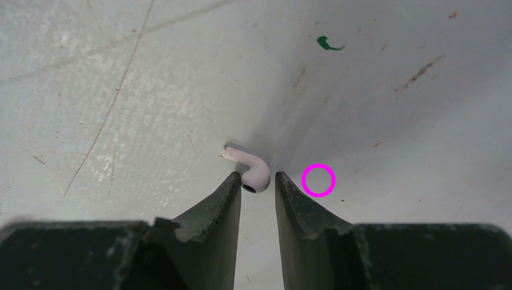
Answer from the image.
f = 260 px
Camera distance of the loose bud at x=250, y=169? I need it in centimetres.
The loose bud at x=250, y=169 sits about 14.6 cm away.

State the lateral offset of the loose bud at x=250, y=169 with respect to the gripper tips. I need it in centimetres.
Something like 0.3 cm to the left.

